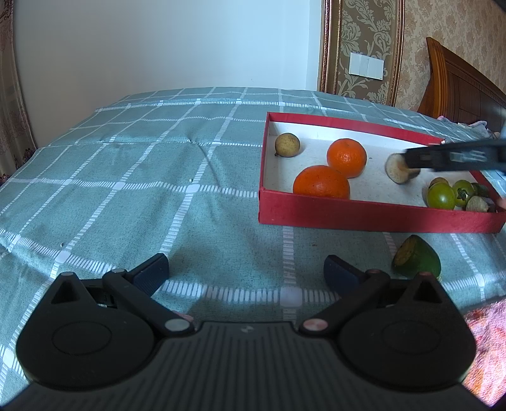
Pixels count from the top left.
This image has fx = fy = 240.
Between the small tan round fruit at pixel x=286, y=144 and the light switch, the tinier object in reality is the small tan round fruit.
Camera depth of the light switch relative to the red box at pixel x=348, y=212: farther.
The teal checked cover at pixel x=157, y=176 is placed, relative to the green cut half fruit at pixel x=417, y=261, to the left in this shot.
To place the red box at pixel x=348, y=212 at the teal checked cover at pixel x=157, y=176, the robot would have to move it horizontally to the left in the image.
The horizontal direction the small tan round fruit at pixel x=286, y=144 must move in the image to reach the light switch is right.
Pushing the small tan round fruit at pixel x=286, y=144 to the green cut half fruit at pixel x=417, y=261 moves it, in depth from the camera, closer
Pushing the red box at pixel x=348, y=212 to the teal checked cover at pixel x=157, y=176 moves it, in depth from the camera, farther
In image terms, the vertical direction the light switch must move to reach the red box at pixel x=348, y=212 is down.
